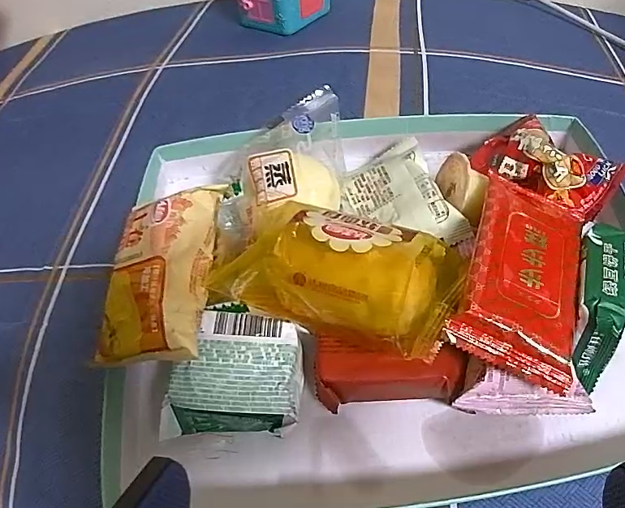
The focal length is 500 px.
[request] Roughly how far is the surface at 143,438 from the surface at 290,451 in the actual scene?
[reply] 8cm
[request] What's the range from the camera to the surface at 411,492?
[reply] 20cm
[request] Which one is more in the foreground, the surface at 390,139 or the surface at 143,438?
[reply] the surface at 143,438
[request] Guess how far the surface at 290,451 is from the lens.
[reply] 22cm
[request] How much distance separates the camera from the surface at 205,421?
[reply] 21cm
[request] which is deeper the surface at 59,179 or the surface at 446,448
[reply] the surface at 59,179
